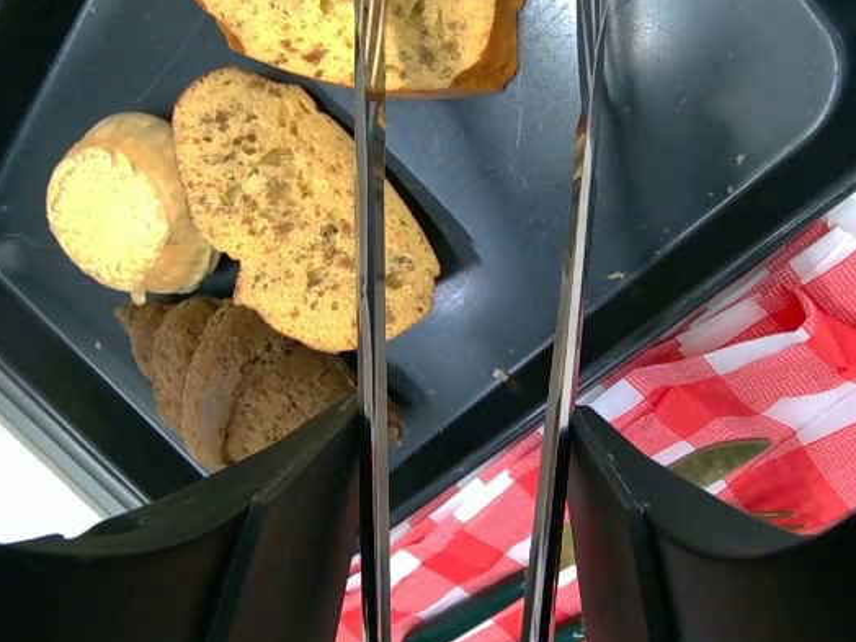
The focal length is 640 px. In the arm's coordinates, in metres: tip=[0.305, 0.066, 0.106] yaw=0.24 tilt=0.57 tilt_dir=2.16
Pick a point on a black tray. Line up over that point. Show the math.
Black tray: at (752, 92)
Going straight down, the gripper lands at: (530, 301)
Error right in the picture: about 0.066 m
Error up in the picture: about 0.072 m
Picture right, in the arm's axes = (cos(yaw), sin(yaw)) = (cos(0.24), sin(0.24)) = (0.971, 0.238)
Picture up, in the arm's axes = (-sin(yaw), cos(yaw)) = (-0.238, 0.971)
Move = error right * picture right + error up * picture up = 0.066 * (0.971, 0.238) + 0.072 * (-0.238, 0.971) = (0.047, 0.086) m
New position = tip + move = (0.305, 0.066) + (0.047, 0.086) = (0.352, 0.152) m
Length of the move = sqrt(0.047^2 + 0.086^2) = 0.098 m
Lined up before the move (within 0.02 m)? 0.098 >= 0.02, so no
